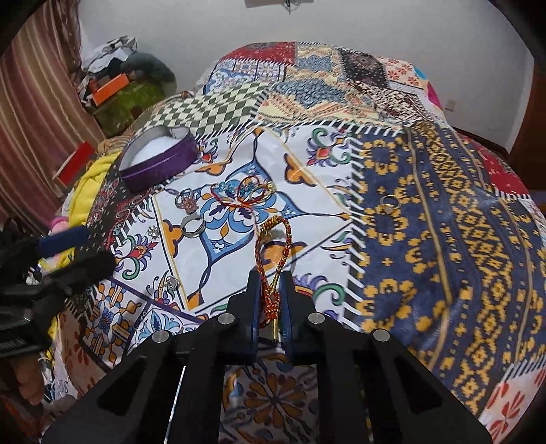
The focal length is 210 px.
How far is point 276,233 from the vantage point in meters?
0.153

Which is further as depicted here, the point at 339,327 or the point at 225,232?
the point at 225,232

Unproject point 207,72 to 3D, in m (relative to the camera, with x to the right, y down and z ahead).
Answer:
(-0.184, -0.481, 0.514)

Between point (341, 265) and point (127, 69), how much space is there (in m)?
1.670

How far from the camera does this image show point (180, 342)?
6.5 cm

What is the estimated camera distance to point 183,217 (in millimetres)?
176

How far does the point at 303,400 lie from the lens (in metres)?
0.082

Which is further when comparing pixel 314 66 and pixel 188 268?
pixel 314 66

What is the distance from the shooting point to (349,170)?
174 millimetres

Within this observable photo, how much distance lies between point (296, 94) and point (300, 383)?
0.997 ft

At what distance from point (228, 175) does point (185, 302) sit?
12.9 centimetres

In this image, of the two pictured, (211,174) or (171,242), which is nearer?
(171,242)

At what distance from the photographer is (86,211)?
1.082 ft

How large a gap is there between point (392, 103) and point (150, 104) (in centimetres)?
157.5

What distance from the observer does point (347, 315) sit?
11.5 cm

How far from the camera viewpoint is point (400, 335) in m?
0.080

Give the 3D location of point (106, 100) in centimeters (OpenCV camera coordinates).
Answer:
(-110.1, -86.1, 94.2)
